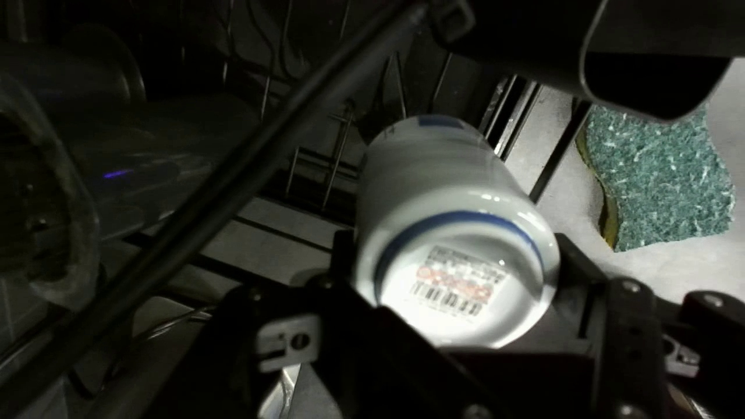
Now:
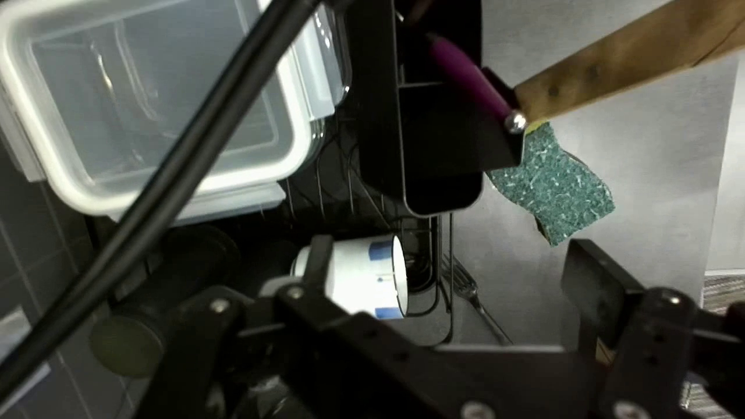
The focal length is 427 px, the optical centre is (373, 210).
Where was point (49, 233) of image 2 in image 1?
out of view
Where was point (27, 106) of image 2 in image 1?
out of view
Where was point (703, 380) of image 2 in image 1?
on the gripper
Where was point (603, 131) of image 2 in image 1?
out of view
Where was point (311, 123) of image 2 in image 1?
out of view
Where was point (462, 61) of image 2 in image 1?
out of view
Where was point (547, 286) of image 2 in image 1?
hidden
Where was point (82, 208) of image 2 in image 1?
out of view
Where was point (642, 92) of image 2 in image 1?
out of view
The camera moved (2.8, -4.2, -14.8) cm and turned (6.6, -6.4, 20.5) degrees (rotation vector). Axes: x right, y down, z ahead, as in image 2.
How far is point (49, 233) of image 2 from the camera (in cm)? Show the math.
Same point in image 1: out of view, so can't triangulate
Estimated depth ~ 39.3 cm
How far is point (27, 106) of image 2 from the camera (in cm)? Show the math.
Same point in image 1: out of view, so can't triangulate
Estimated depth ~ 27.9 cm
